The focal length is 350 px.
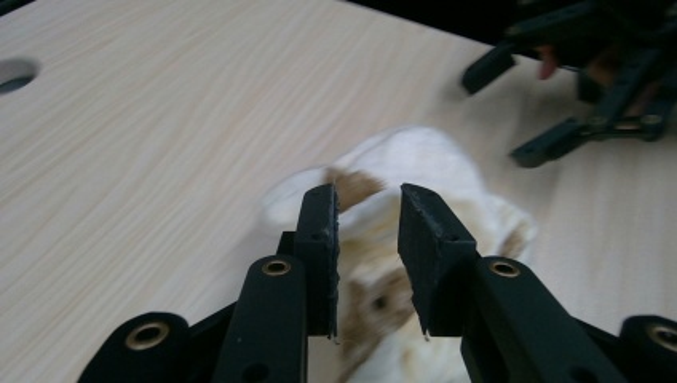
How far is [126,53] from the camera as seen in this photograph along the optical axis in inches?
12.01

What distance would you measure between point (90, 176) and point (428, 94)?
0.843 feet

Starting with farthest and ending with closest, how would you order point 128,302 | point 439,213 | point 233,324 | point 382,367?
point 128,302, point 382,367, point 439,213, point 233,324

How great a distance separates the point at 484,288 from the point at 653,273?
0.210 meters

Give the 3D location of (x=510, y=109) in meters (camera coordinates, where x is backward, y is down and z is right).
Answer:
(-0.280, -0.067, 0.139)

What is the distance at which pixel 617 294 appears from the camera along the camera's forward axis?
0.641 ft

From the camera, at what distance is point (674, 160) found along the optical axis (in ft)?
0.832

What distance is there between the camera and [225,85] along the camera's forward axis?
28.5 centimetres

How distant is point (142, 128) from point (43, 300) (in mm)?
128

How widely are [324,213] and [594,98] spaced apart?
0.304m

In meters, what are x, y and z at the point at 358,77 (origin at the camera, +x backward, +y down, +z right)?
(-0.298, -0.098, 0.017)

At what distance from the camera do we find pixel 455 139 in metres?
0.259

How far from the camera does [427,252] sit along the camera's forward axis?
0.271 feet

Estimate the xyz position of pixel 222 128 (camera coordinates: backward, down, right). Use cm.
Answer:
(-25.8, -4.7, -8.6)

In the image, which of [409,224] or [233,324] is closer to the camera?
[233,324]

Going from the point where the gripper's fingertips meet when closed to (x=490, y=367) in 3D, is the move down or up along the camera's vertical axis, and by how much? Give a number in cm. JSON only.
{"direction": "down", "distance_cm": 2.6}

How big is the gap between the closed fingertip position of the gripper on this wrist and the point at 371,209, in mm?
26

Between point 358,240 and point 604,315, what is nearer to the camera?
point 358,240

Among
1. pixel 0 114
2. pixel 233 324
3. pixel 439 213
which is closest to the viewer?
pixel 233 324

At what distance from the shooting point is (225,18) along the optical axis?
0.343 metres

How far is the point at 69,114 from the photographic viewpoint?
0.856ft

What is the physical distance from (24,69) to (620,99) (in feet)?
1.447

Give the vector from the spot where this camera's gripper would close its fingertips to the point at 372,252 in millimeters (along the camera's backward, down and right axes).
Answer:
(-29, 18, 4)

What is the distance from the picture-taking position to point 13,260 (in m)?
0.194

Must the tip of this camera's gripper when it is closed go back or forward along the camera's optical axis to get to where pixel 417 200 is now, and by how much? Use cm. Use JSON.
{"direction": "back", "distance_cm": 1.7}

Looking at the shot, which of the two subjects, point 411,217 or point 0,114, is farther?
point 0,114

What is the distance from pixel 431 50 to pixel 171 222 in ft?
0.875
